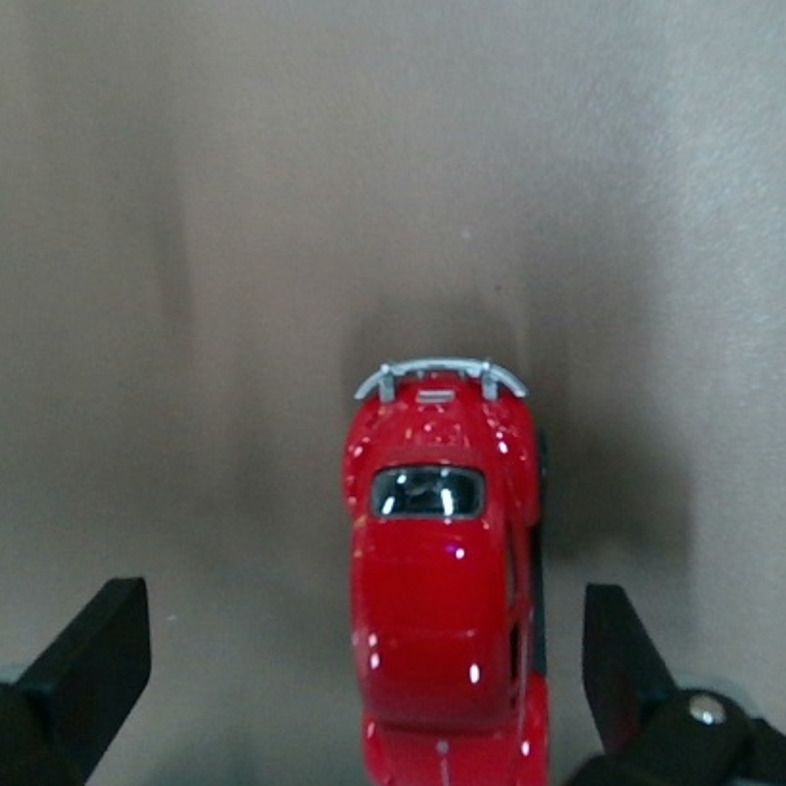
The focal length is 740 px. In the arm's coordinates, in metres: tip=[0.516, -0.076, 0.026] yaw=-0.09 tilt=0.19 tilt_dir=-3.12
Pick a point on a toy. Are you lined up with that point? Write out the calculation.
Toy: at (441, 464)
Going straight down, the gripper lands at: (373, 602)
Gap right in the picture ≈ 0.016 m
Gap up in the picture ≈ 0.034 m
Picture right, in the arm's axes = (cos(yaw), sin(yaw)) = (cos(-0.09), sin(-0.09)) = (0.996, -0.090)
Picture up, in the arm's axes = (-sin(yaw), cos(yaw)) = (0.090, 0.996)
Move = gap right × picture right + gap up × picture up = 0.016 × (0.996, -0.090) + 0.034 × (0.090, 0.996) = (0.019, 0.032) m
Target = tip + move = (0.516, -0.076) + (0.019, 0.032) = (0.535, -0.044) m
Distance to move = √(0.019² + 0.032²) = 0.037 m
Lined up (within 0.02 m)? 0.037 ≥ 0.02, so no
